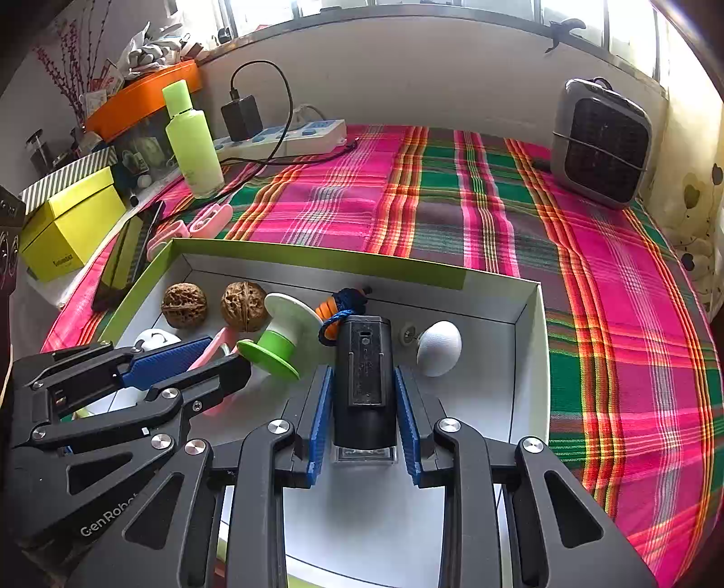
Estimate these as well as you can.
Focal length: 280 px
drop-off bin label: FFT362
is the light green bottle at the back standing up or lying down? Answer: standing upright
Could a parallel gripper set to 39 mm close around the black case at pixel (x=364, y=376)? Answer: yes
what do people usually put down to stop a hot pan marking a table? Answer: a trivet
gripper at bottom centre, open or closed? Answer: closed on a black object
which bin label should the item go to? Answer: FFT362
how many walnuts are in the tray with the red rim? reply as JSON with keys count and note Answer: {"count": 2, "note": "the tray's rim is green and white, not red"}
